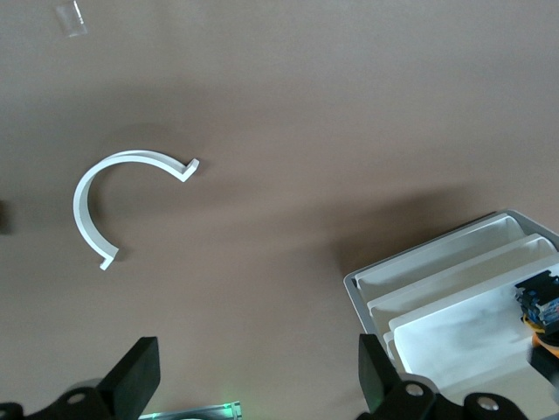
Along the line the hand is pointing, how far ahead of the fingertips does the button located at column 541, row 308 lie? Answer: around 22.0 cm
What's the forward offset of the drawer located at column 454, row 332 from the fingertips along the tool axis? Answer: around 24.0 cm
To get my fingers lined up with the button located at column 541, row 308, which way and how far do I move sideways? Answer: 31.1 cm to the right
In the left-right direction, how far is the drawer located at column 454, row 332 from the fingers? Answer: 22.1 cm to the right
